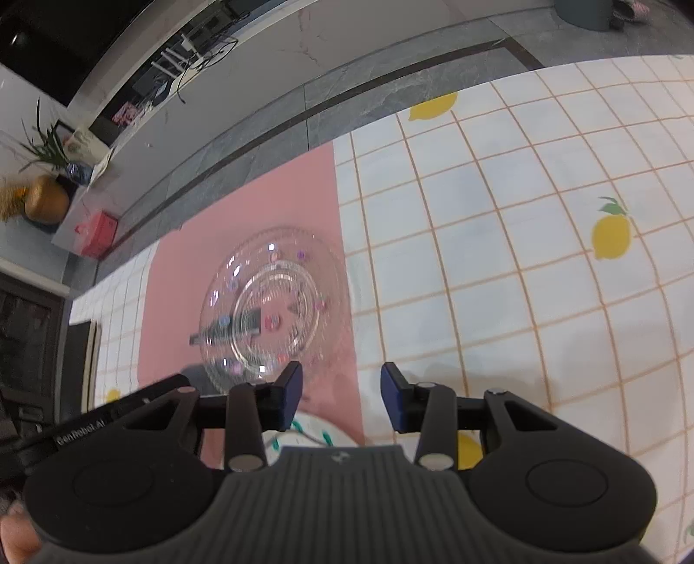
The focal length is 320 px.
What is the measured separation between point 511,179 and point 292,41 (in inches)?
45.13

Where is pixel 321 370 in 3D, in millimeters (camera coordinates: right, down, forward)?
(-15, 57, 232)

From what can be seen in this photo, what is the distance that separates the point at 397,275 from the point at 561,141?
0.579 feet

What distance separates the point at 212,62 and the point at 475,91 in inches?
46.08

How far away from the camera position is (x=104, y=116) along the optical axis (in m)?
1.226

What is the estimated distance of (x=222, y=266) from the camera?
1.048 ft

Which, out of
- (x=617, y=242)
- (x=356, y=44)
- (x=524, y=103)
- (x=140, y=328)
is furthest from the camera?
(x=356, y=44)

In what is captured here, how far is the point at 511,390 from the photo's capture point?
0.170m

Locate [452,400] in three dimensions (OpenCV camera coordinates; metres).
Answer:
(0.031, 0.031, 0.085)

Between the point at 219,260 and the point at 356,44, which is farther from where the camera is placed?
the point at 356,44

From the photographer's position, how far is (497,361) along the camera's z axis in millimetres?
180

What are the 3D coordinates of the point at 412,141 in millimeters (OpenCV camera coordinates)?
(61, -132, 260)

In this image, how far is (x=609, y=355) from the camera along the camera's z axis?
0.145 metres

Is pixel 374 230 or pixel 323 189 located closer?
pixel 374 230

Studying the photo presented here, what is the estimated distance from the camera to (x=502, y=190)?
0.209 metres

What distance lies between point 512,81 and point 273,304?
30.6 centimetres

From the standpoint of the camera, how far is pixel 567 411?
0.149 metres

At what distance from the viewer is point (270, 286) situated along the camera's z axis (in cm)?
28.0

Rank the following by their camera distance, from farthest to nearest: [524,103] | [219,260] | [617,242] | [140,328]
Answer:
1. [140,328]
2. [219,260]
3. [524,103]
4. [617,242]

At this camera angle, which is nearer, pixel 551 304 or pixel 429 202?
pixel 551 304

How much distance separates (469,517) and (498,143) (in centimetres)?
26.1

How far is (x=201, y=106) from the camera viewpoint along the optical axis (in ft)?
3.641

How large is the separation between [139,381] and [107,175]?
61.67 inches
